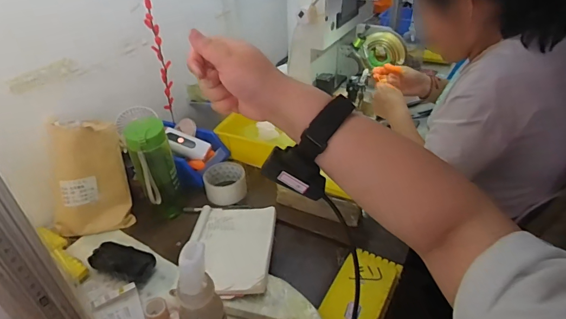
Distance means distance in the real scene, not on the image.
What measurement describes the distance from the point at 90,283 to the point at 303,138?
47.1 cm

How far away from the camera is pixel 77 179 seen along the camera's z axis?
659 mm

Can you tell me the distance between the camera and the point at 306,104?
375 mm

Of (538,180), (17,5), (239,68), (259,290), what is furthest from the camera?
(538,180)

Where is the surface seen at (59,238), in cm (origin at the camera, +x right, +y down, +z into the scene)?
(-39.5, 14.0, 65.2)

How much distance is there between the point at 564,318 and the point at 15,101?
795mm

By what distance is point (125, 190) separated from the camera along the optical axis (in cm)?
70.8

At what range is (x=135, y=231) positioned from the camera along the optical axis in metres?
0.718

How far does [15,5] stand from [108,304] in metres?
0.511

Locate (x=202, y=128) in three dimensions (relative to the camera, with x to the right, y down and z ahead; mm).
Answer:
(-181, -70, 830)

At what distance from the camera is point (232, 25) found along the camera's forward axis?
101.5 centimetres

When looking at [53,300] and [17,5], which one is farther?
[17,5]

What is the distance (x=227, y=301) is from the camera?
0.549 meters

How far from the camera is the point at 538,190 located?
0.869 metres

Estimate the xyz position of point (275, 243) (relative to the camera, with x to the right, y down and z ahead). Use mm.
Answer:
(-14, 149, 659)

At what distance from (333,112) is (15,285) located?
0.952 ft

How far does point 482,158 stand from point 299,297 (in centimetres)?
64.6

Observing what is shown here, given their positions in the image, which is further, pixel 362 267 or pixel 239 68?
pixel 362 267

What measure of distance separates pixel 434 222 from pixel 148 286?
1.554 ft

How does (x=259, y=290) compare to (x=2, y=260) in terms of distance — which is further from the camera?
(x=259, y=290)

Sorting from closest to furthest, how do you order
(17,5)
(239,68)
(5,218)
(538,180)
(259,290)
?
(5,218), (239,68), (259,290), (17,5), (538,180)

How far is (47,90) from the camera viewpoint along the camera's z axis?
64.8 cm

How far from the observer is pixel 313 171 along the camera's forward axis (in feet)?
1.265
